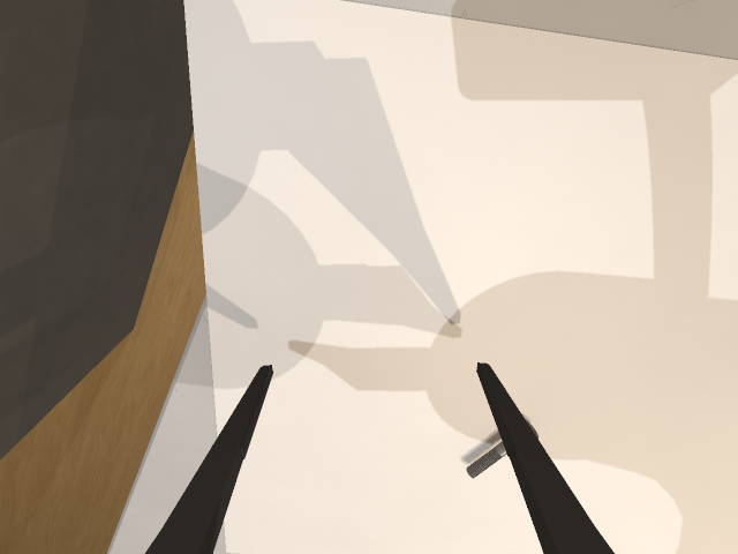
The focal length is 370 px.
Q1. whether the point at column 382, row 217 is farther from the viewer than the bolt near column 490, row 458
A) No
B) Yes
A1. A

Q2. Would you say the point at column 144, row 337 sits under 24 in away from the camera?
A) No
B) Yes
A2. A

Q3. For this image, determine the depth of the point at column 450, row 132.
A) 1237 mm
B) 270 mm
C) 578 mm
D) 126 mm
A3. D

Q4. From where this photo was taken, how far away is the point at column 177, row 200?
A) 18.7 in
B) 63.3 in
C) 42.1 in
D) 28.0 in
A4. C

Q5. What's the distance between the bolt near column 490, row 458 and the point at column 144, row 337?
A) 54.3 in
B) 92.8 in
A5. A

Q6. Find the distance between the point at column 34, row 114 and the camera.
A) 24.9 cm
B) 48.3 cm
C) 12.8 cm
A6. B

